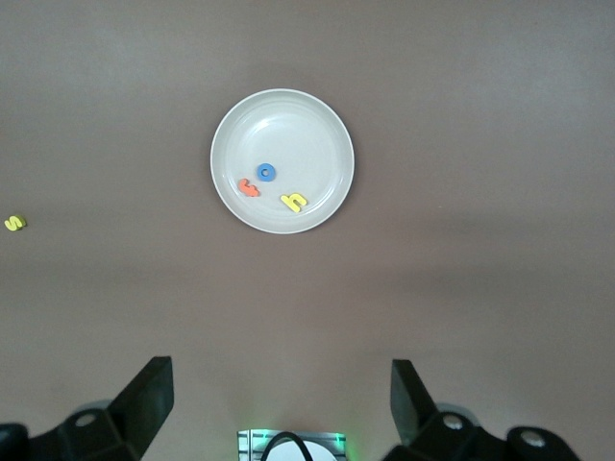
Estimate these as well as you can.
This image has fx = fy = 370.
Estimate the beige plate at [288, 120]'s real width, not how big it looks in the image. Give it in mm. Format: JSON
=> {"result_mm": 198}
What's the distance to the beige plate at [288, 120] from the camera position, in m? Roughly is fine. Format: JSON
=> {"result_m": 0.51}
